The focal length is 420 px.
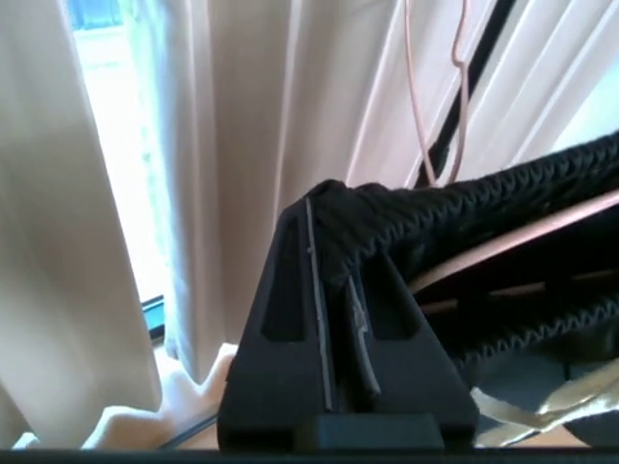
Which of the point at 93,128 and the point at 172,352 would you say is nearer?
the point at 93,128

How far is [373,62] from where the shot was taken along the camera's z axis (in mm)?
696

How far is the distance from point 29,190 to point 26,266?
0.15 meters

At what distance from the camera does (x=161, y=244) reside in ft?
2.52

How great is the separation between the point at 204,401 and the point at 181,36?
0.98 metres

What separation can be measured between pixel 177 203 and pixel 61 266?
0.743 feet

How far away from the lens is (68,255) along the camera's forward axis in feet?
2.21

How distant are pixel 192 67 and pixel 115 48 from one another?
0.10 m

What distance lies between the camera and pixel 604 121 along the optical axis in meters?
1.37

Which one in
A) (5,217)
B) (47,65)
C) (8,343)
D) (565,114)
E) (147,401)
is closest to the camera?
(47,65)

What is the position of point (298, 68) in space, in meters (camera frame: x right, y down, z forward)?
(-0.019, -0.264, 0.680)

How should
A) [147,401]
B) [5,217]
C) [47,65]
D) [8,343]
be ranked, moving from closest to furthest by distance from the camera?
1. [47,65]
2. [5,217]
3. [8,343]
4. [147,401]

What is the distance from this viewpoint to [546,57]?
3.454 feet

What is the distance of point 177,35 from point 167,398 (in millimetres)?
983

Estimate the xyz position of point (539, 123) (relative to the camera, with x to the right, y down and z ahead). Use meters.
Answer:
(0.715, -0.339, 1.336)

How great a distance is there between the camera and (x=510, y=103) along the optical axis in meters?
1.13

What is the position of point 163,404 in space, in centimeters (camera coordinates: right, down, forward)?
(-40.5, 47.6, 113.6)

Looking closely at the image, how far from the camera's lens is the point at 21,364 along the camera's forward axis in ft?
2.47

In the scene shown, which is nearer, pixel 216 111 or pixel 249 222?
pixel 216 111

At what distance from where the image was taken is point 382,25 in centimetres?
64.9

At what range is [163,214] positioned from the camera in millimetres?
700

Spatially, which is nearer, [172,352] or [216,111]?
[216,111]

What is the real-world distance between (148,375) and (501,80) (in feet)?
3.63
